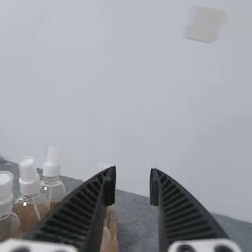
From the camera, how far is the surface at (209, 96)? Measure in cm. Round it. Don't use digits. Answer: Forty-five centimetres.
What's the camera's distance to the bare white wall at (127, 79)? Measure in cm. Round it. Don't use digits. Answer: Forty-eight centimetres.
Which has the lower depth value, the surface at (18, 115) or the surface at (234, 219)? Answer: The surface at (234, 219).
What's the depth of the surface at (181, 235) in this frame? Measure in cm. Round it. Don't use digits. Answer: Eight centimetres.
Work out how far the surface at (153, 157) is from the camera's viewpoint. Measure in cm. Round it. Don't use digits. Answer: Forty-nine centimetres.
